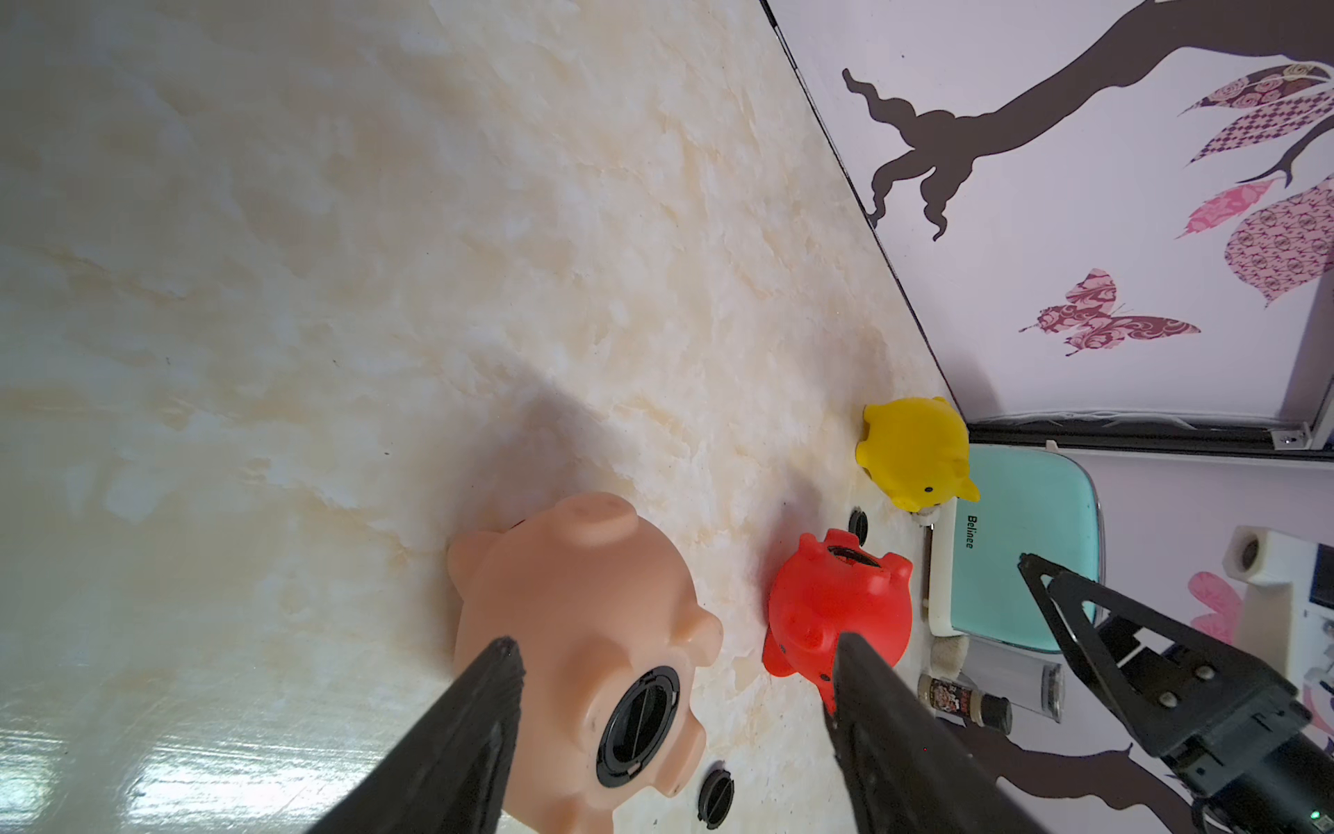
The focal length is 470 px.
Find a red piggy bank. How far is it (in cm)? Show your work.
Position in the image: (841, 589)
Opposite edges: (802, 675), (875, 558)
Size in the image = √((875 - 802)² + (675 - 558)²) = 138 px
Real size ≈ 10.3 cm
Depth = focal length · real size / size in the image = 470 · 10.3 / 138 = 35.1 cm
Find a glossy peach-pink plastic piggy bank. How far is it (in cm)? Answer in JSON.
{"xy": [577, 583], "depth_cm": 17.1}
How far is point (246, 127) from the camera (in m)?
0.173
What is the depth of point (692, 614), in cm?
18.9
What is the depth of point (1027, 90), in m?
0.450
